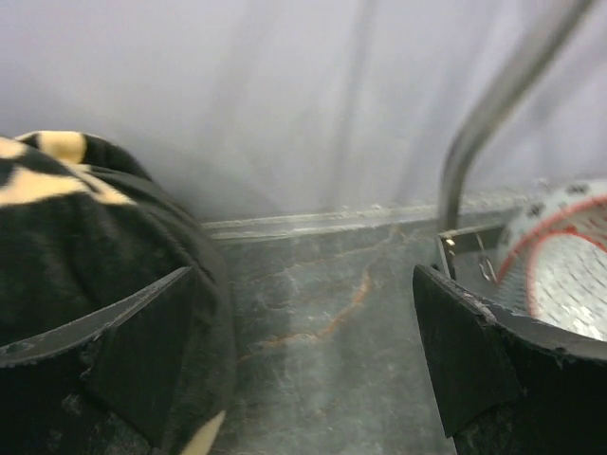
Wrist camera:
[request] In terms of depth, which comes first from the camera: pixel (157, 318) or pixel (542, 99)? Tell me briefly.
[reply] Looks like pixel (157, 318).
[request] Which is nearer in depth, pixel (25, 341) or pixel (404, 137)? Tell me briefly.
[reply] Pixel (25, 341), it seems.
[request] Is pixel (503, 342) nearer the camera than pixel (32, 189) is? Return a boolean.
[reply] True
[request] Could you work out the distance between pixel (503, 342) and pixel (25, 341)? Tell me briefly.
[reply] Looks like 4.1 inches.
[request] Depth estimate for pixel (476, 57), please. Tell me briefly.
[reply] Somewhere near 9.9 inches.
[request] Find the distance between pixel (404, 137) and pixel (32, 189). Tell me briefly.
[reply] Around 10.3 inches.
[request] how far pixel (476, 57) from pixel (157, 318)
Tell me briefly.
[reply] About 10.2 inches apart.
